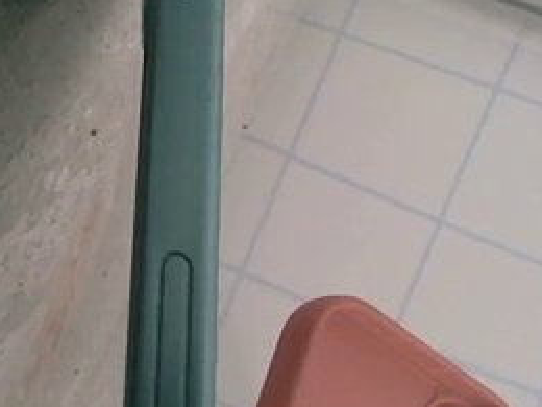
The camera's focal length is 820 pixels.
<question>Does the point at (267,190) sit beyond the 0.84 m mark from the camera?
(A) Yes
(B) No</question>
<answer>B</answer>
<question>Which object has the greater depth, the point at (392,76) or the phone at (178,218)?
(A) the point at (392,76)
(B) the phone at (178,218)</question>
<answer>A</answer>
